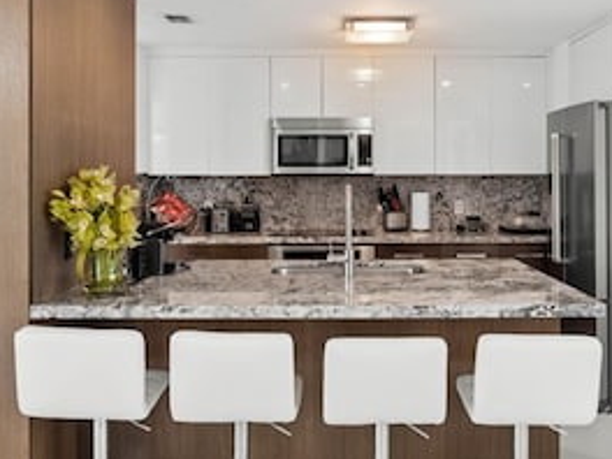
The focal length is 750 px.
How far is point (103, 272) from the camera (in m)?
3.000
